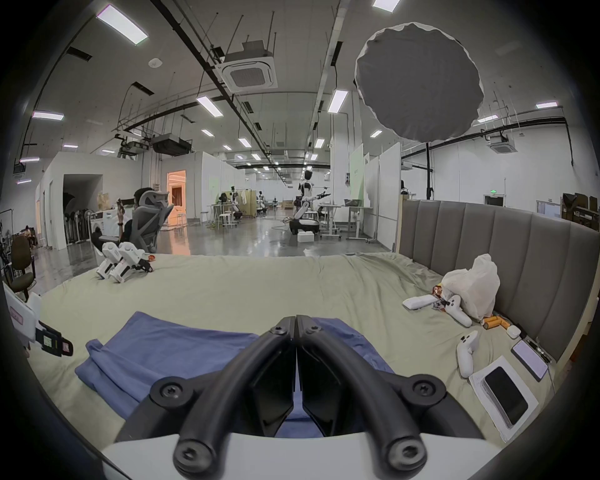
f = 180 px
Say how much deeper point (351, 98) sits than point (279, 339). Measure in centimeters. Leave out the unit.
472.1
Say how much deeper point (377, 352) sits than point (315, 336). Measure in centimeters. Leave out the unit.
23.7
Say how much deeper point (219, 240) sits than point (346, 283). Measure in centimeters. Leave out the unit.
309.9
